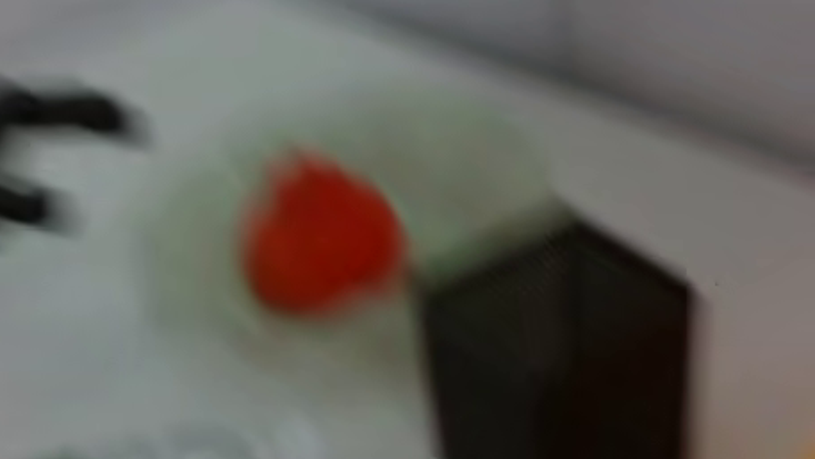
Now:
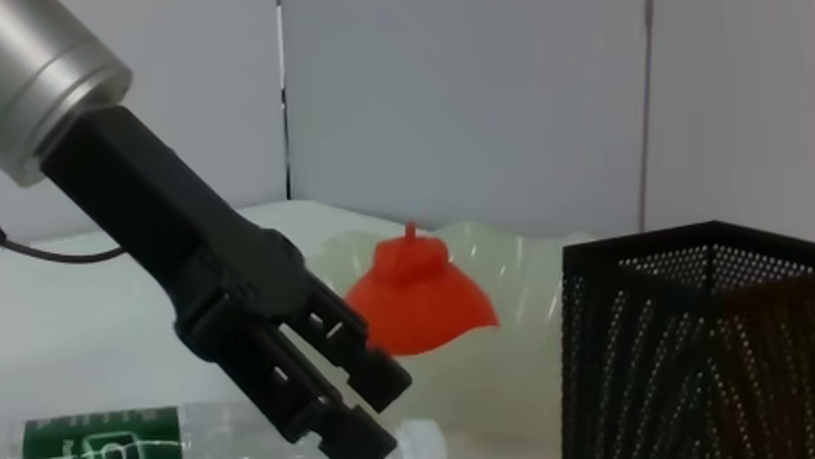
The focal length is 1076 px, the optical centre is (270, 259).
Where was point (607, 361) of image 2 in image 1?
[468, 390]
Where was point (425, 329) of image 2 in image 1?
[328, 267]
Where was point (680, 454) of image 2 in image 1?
out of view
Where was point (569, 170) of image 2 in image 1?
out of view
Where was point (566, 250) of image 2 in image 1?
[422, 291]
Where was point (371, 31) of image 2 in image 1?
out of view
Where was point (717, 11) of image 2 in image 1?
out of view
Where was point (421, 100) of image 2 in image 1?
out of view
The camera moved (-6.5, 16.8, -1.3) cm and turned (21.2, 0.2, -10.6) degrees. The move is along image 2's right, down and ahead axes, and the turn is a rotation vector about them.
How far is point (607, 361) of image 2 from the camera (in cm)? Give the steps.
Match in image 1: (468, 390)
Lens distortion: small
Without the rotation = (468, 390) rotated by (-21.2, -0.2, 10.6) degrees = (419, 873)
Shift in y = 873 - 361 = 512 px
Pixels from centre = 873 - 259 = 614 px
Depth = (focal length * move down - pixels from centre * move ahead) / shift = (1076 * 16.8 - 614 * (-1.3)) / 512 = (18076.8 - (-798.2)) / 512 = 18875 / 512 = 36.9 cm
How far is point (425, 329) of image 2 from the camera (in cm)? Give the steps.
Match in image 1: (328, 267)
Lens distortion: small
Without the rotation = (328, 267) rotated by (-21.2, -0.2, 10.6) degrees = (287, 695)
Shift in y = 695 - 329 = 366 px
Pixels from centre = 695 - 259 = 436 px
Depth = (focal length * move down - pixels from centre * move ahead) / shift = (1076 * 16.8 - 436 * (-1.3)) / 366 = (18076.8 - (-566.8)) / 366 = 18643.6 / 366 = 50.9 cm
